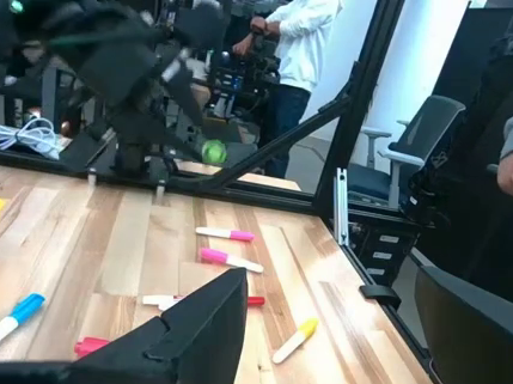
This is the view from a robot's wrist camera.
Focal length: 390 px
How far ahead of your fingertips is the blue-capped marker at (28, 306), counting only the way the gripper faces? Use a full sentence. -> Ignoring sideways offset, the blue-capped marker at (28, 306) is ahead of the fingertips along the tool axis by 7.9 inches.
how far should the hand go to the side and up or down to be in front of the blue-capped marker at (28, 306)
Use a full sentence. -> To point right at the blue-capped marker at (28, 306), I need to shift 10.1 inches left and 5.4 inches down.
